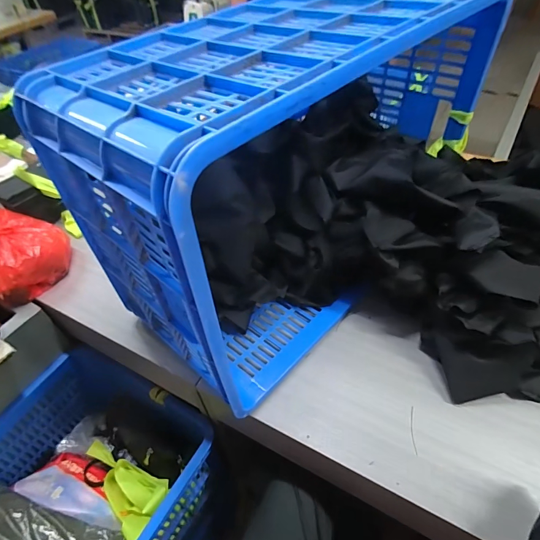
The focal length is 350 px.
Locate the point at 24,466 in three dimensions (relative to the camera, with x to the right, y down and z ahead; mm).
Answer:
(-557, 446, 728)

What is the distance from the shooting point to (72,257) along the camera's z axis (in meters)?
0.784

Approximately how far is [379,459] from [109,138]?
497 millimetres

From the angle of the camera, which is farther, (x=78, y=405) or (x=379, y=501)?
(x=78, y=405)

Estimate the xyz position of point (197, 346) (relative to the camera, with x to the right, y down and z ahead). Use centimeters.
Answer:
(-11.2, 11.8, 51.8)

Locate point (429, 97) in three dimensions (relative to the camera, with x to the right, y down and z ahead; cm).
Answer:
(27.8, -29.8, 65.9)

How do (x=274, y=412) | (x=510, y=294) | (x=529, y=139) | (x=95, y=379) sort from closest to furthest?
(x=510, y=294)
(x=274, y=412)
(x=95, y=379)
(x=529, y=139)

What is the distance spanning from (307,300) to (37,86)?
0.471 m

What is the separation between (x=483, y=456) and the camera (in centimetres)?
47.6

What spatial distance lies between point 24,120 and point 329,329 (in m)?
0.504

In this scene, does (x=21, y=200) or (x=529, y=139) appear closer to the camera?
(x=21, y=200)

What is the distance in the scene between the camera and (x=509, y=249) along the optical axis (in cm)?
54.4

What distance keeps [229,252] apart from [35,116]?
0.282 metres

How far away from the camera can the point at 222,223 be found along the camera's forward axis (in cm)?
53.2

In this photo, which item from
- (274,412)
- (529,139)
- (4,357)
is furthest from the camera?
(529,139)

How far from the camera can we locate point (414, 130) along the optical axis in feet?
2.269

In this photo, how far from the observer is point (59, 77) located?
1.308 ft

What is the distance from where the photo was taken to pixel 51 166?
442 millimetres

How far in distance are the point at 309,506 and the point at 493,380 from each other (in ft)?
1.118

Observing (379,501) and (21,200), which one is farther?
(21,200)

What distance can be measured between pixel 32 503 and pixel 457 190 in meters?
0.959

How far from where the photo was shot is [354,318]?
62.8cm

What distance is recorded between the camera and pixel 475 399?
51.3 centimetres
